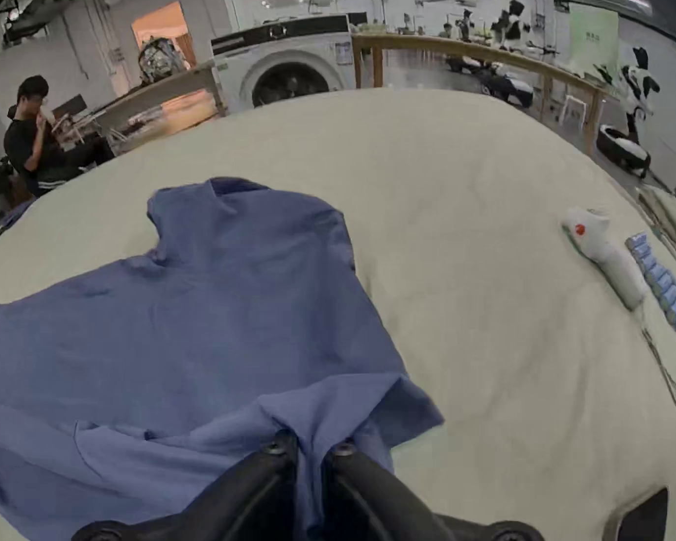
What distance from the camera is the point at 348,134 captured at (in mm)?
460

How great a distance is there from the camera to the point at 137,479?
101 mm

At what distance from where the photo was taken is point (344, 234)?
0.244m

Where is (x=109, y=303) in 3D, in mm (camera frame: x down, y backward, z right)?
(26, -223, -236)

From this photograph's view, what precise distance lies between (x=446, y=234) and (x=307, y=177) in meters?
0.193

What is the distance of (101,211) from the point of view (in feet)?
1.322

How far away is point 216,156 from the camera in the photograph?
46.3cm

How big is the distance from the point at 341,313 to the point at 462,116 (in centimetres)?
58.8

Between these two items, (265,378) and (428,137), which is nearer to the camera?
(265,378)

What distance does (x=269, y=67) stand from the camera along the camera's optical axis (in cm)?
101.0

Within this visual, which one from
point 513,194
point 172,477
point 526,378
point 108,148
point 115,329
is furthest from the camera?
point 108,148

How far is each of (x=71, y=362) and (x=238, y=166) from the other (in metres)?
0.360

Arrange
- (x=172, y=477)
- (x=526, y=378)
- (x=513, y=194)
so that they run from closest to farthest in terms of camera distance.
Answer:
(x=172, y=477), (x=526, y=378), (x=513, y=194)

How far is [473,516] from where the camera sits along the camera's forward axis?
4.21 inches

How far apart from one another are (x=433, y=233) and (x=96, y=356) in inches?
13.10

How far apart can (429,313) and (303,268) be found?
0.103 m

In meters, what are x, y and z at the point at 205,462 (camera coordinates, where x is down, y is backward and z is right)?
(0.105, -0.116, -0.072)

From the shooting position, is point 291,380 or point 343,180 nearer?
point 291,380

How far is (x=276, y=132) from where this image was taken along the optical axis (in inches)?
19.95

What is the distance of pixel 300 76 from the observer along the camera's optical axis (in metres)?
1.084

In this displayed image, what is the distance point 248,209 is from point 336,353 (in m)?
0.175

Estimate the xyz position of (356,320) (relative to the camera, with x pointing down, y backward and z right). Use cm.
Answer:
(3.1, -17.5, 1.2)
